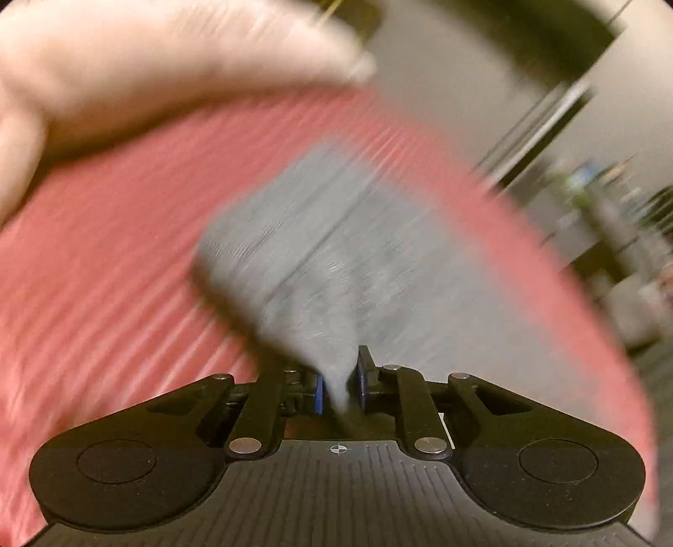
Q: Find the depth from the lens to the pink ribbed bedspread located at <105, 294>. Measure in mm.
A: 129 mm
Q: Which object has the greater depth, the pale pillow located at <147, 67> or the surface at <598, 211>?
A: the surface at <598, 211>
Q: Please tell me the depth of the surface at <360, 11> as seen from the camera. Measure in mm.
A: 1306 mm
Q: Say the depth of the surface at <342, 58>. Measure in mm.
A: 336 mm
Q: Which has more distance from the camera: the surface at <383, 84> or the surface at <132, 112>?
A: the surface at <383, 84>
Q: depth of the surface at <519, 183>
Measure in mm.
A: 1388 mm
